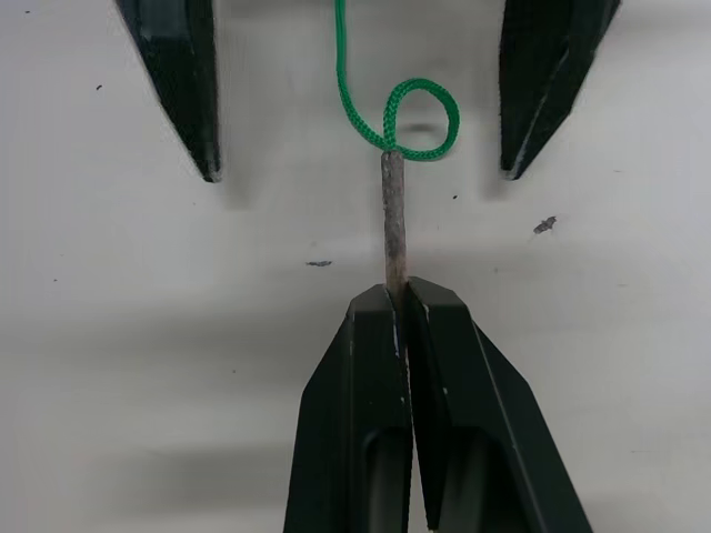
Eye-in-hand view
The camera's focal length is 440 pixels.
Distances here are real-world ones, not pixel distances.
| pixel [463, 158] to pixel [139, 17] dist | 3.1 inches |
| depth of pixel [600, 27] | 3.1 inches |
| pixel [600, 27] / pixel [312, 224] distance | 2.8 inches |
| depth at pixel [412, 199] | 4.4 inches |
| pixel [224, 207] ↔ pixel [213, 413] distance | 2.0 inches |
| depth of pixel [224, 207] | 4.3 inches |
